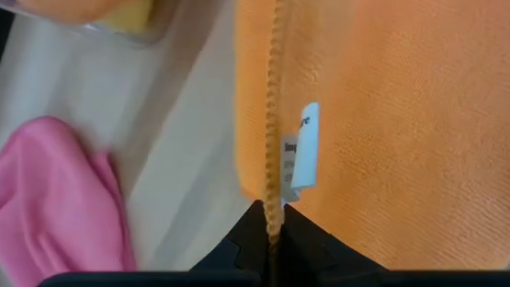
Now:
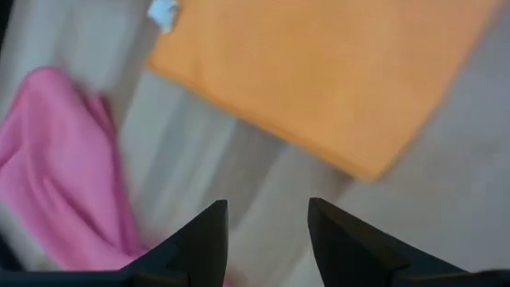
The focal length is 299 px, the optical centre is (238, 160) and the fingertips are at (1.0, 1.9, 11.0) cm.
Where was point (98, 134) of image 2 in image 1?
[104, 195]
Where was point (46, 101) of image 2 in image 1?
[43, 155]
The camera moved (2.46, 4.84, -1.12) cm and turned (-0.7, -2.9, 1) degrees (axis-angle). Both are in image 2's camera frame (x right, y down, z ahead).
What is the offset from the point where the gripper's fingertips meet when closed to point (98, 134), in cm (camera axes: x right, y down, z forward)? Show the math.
In image 1: (104, 195)
Lens distortion: small
With the camera's turn undone = (104, 195) rotated by (0.7, 2.9, -1) degrees = (123, 193)
Disparity in y = 193 − 134 = 59 px
Pixels from centre = 193 − 160 = 33 px
Depth = (focal length × move down − pixels from centre × move ahead) ÷ disparity = (299 × 4.84 − 33 × (-1.12)) ÷ 59 = (1447.16 − (-36.96)) ÷ 59 = 1484.12 ÷ 59 = 25.2 cm
Right of the camera ≈ -12.0 cm
Down from the camera ≈ -2.2 cm
Offset = (right, down, depth) − fingertips = (-12.0, -2.2, 25.2) − (1.0, 1.9, 11.0) = (-13.0, -4.1, 14.2) cm
Is that point where the fingertips would close? no
